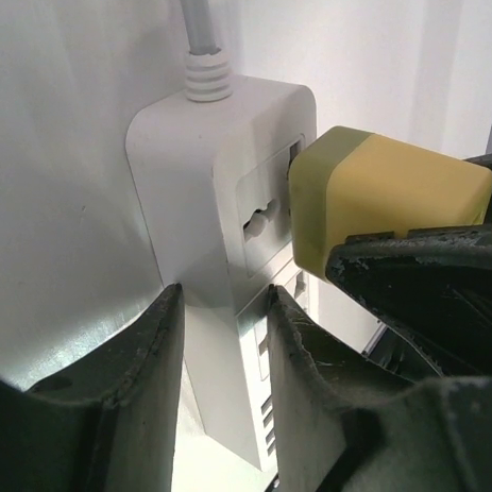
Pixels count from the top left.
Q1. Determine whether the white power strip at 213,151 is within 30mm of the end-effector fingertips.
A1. Nope.

